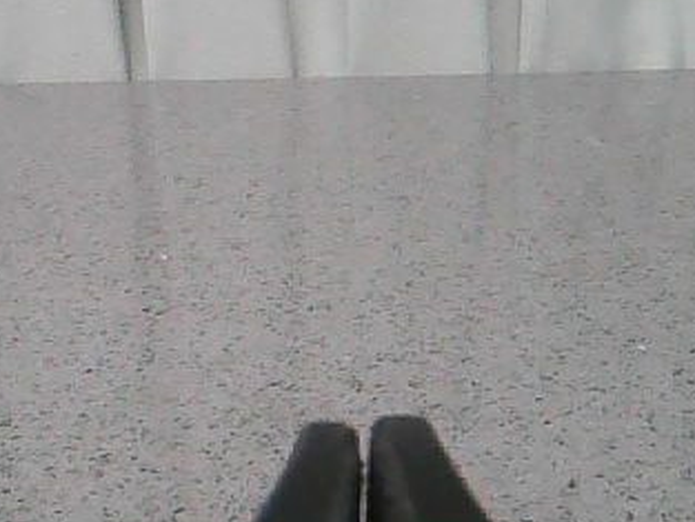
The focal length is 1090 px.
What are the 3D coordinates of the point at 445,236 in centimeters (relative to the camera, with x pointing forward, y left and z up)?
(49.6, -4.4, 1.1)

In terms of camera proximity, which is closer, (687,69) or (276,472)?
(276,472)

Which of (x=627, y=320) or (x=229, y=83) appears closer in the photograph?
(x=627, y=320)

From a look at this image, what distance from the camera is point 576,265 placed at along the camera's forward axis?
0.46 m

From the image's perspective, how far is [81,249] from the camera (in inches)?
19.41

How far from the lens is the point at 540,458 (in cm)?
33.4

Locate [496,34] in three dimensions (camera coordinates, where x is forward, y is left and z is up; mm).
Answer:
(757, -104, 158)

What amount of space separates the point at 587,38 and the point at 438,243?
0.33 metres

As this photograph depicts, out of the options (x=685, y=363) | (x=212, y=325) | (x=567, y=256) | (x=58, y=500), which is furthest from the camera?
(x=567, y=256)

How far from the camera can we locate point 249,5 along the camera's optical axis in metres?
0.74

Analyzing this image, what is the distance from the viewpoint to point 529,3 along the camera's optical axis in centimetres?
74.1

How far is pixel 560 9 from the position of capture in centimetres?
74.2

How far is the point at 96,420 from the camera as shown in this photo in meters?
0.36

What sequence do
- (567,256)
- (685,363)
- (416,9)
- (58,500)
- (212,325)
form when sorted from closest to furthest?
(58,500)
(685,363)
(212,325)
(567,256)
(416,9)

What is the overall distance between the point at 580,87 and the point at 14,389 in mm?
460

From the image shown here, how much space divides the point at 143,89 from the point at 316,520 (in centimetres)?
67.2

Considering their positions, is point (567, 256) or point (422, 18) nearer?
point (567, 256)

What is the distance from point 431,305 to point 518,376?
0.06m

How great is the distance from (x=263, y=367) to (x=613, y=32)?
1.541 feet

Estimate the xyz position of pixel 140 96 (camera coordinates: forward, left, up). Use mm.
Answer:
(720, 136, 108)

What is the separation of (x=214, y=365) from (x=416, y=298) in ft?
0.30

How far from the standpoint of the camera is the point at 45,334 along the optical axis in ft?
1.36

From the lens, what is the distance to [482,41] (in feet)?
2.48
